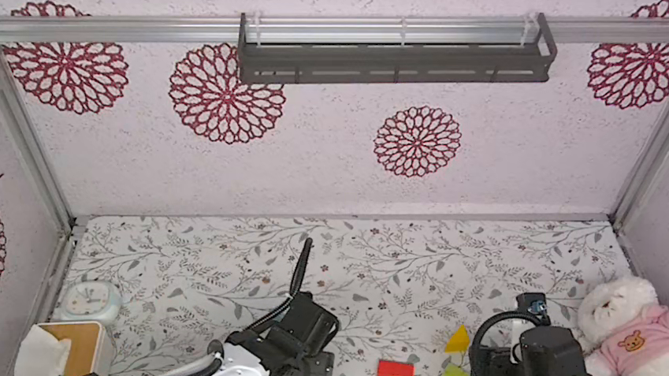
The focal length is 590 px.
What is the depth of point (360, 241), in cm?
120.7
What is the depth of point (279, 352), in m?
0.679
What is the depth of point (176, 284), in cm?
113.4
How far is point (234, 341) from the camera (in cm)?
66.6
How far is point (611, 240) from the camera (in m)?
1.214
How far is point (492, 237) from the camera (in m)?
1.211
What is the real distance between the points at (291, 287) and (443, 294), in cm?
43.6
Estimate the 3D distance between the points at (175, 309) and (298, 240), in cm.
28.8
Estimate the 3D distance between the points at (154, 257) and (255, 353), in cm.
59.8
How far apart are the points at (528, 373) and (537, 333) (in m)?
0.047
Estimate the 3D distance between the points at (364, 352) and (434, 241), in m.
0.314
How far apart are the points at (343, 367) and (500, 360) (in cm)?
31.4
